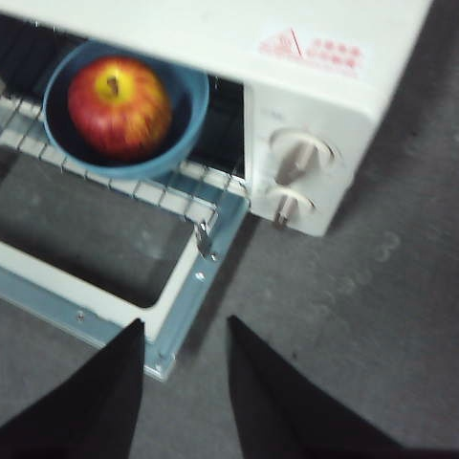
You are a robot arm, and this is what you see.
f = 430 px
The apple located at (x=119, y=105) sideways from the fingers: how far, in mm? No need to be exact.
Left: 44 mm.
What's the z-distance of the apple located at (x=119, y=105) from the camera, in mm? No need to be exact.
290 mm.
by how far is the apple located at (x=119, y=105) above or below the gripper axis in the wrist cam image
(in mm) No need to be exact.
Up: 44 mm.
